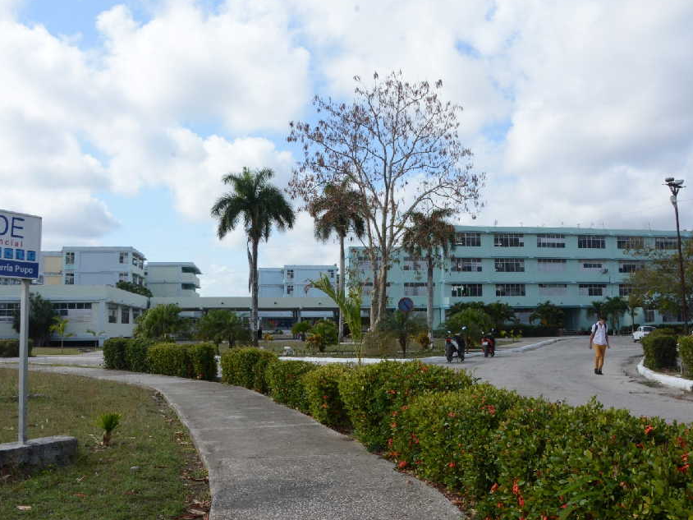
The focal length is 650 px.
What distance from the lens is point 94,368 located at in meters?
25.8

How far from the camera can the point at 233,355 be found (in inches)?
645

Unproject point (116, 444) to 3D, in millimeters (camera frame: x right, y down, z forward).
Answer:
(-2892, 2311, 8170)

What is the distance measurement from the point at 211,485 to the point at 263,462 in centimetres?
94

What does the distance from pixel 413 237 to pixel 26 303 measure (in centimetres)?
3317

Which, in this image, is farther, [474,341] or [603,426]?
[474,341]

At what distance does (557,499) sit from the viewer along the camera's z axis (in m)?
3.67

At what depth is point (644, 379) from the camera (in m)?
16.1

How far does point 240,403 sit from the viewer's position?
12147 millimetres

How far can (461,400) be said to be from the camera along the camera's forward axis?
5.39 metres

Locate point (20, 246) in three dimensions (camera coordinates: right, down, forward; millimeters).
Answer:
(-3500, -141, 6993)

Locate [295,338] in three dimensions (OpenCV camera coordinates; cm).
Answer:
(-466, 710, 5891)

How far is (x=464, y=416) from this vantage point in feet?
16.5

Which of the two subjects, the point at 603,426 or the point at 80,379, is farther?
the point at 80,379

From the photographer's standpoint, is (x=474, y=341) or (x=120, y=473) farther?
(x=474, y=341)

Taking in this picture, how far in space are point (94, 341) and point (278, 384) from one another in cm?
5165

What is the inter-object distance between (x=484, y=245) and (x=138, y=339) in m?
45.6

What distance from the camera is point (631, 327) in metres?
65.7

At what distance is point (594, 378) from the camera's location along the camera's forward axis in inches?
647

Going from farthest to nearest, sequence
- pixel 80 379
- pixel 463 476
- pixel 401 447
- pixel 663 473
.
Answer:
1. pixel 80 379
2. pixel 401 447
3. pixel 463 476
4. pixel 663 473

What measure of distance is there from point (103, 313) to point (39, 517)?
57111 mm

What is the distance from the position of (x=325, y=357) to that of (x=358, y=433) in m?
18.6

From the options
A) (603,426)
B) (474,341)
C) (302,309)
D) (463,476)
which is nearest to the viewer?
(603,426)
